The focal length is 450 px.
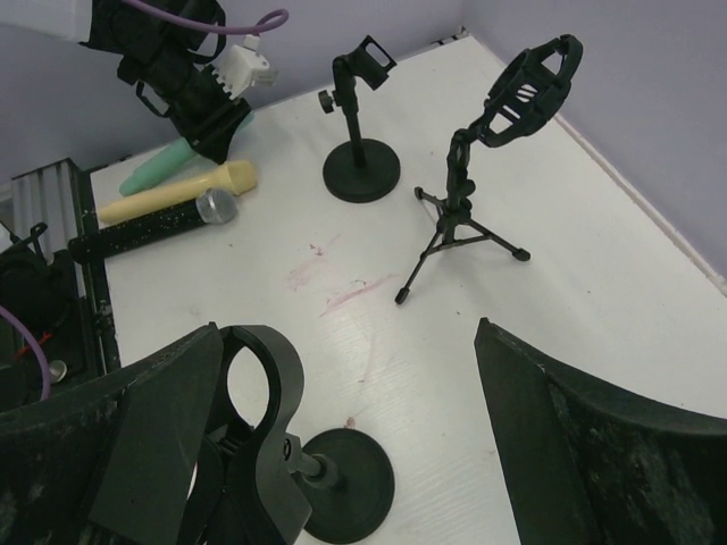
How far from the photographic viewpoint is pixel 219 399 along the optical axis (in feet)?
0.619

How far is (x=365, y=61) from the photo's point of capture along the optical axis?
0.493m

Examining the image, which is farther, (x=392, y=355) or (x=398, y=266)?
(x=398, y=266)

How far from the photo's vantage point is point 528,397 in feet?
0.334

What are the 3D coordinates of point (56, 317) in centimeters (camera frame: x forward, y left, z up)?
(56.7, 39.9, -5.5)

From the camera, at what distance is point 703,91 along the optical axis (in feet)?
1.581

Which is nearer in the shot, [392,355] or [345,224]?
[392,355]

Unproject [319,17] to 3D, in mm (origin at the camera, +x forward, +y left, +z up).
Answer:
(725, 77, 422)

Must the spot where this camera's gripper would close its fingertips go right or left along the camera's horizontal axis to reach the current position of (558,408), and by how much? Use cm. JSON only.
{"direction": "right", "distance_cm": 4.4}

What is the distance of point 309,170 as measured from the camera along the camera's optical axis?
0.681 metres

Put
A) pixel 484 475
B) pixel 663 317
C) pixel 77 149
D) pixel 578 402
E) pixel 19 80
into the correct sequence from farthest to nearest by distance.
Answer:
pixel 77 149 → pixel 19 80 → pixel 663 317 → pixel 484 475 → pixel 578 402

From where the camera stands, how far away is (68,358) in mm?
553

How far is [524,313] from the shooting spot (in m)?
0.541

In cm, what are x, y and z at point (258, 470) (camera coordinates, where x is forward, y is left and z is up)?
(17.7, 4.3, -7.8)

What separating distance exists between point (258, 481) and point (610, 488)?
0.470ft

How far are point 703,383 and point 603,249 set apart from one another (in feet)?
0.616

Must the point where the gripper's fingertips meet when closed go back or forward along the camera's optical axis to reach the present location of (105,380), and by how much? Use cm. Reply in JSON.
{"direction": "back", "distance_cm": 5.2}

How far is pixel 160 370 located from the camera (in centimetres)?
10.4

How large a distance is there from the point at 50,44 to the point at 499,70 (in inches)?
26.65

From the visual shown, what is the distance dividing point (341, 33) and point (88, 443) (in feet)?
2.682

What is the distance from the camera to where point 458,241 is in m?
0.570

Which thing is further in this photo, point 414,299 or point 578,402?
point 414,299

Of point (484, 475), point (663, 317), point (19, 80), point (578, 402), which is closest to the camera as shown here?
point (578, 402)

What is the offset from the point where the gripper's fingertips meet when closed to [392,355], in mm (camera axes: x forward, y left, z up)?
(380, -37, -76)

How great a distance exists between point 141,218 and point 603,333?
0.620m

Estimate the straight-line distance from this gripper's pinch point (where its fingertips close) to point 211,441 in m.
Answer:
0.077

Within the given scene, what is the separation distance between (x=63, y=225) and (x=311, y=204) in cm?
38.3
